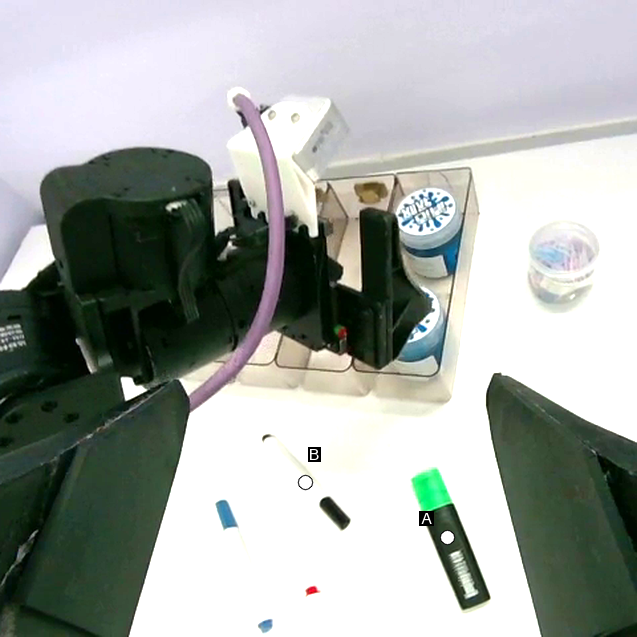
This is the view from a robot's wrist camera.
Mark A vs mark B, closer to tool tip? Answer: mark A
